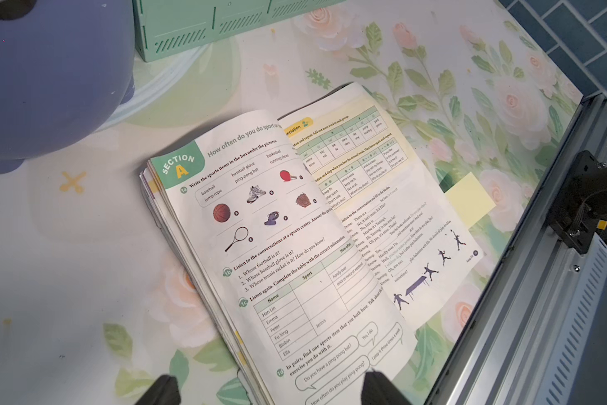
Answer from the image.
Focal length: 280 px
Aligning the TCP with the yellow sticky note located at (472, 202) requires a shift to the right.
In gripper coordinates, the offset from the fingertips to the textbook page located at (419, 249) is 16.4 centimetres right, 9.2 centimetres down and 20.0 centimetres forward.
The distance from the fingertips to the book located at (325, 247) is 17.7 centimetres.
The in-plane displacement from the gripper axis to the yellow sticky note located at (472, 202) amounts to 25.4 centimetres right and 6.6 centimetres down.
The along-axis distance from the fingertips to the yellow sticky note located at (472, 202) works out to 26.0 centimetres.
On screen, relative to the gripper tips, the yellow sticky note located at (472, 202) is higher.
